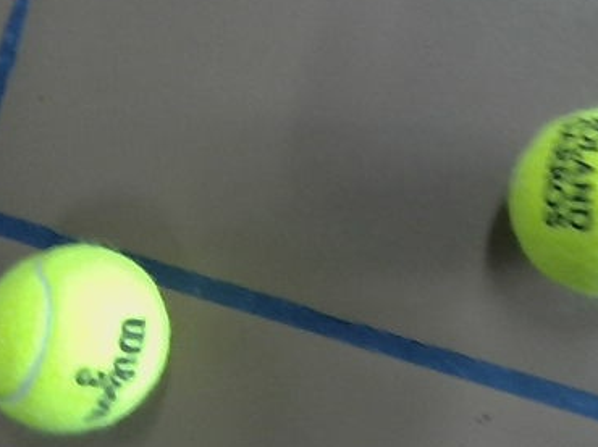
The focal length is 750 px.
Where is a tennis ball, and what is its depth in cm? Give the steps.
Pixel: (71, 331)
Endpoints: (48, 251), (93, 429)
Size in pixels = sqrt((93 - 48)^2 + (429 - 251)^2) = 184 px
Physical size ≈ 6.7 cm
Depth = focal length * physical size / size in pixels = 750 * 6.7 / 184 = 27.3 cm
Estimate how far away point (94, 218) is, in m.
0.323
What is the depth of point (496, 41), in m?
0.322
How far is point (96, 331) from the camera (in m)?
0.264
